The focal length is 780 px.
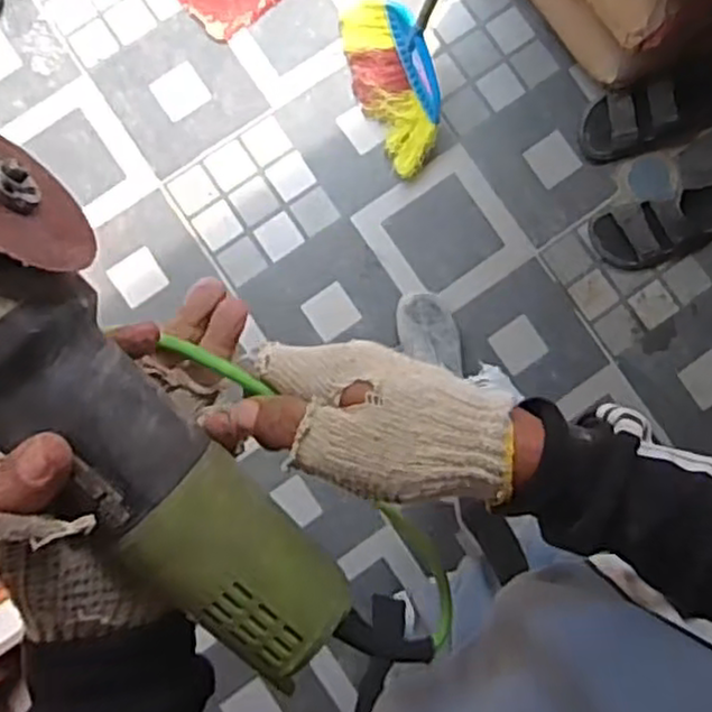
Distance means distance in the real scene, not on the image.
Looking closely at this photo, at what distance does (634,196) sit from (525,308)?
0.31 metres

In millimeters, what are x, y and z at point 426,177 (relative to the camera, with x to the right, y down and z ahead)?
(138, -348, 1475)

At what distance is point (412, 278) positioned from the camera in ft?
4.84

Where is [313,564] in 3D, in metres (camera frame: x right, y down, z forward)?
(-0.017, 0.092, 0.378)

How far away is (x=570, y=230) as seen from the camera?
57.24 inches

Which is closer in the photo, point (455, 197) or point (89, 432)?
point (89, 432)

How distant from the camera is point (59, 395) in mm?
330

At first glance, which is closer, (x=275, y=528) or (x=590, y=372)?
(x=275, y=528)

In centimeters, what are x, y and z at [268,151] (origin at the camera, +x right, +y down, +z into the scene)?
(-16.7, -40.3, 152.4)

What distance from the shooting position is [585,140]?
1.43 m

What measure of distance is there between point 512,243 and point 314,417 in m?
1.18

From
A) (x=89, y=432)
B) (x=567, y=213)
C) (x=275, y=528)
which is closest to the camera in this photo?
(x=89, y=432)

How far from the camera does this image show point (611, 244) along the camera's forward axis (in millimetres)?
1445

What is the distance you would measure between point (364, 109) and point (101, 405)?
1256mm

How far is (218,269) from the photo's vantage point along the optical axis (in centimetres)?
155.3

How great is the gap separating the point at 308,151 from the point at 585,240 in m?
0.57

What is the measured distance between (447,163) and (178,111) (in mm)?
540

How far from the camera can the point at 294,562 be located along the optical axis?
1.220 feet

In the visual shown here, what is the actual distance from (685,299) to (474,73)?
608mm

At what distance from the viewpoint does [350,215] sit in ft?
4.96

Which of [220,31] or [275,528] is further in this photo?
[220,31]

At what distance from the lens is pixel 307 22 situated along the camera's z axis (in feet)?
4.96

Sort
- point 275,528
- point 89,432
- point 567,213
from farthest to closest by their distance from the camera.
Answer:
point 567,213 → point 275,528 → point 89,432
